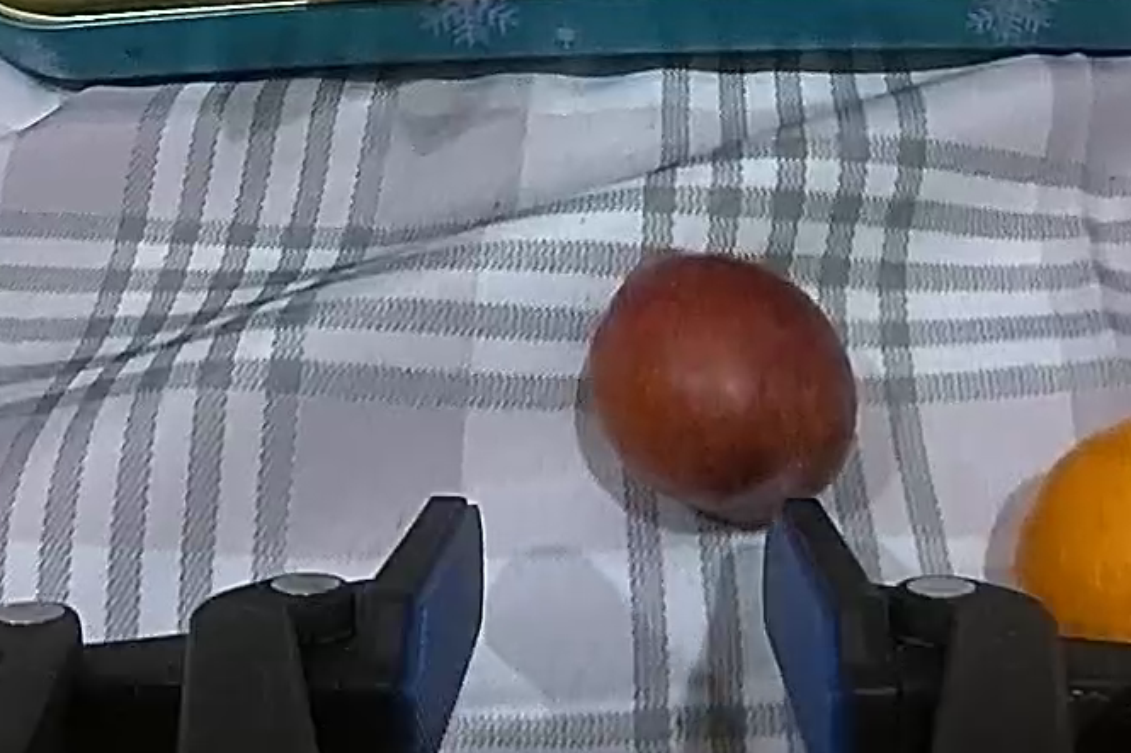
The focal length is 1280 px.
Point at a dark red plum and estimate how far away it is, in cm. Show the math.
Position in the image: (718, 388)
Endpoints: (600, 318), (846, 458)
Span in pixels = sqrt((846 - 600)^2 + (458 - 318)^2) = 283 px
True span: about 3.9 cm
Depth = focal length * true span / span in pixels = 1280 * 3.9 / 283 = 17.6 cm
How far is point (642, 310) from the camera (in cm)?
17.5
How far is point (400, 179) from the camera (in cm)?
22.1
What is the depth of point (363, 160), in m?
0.22
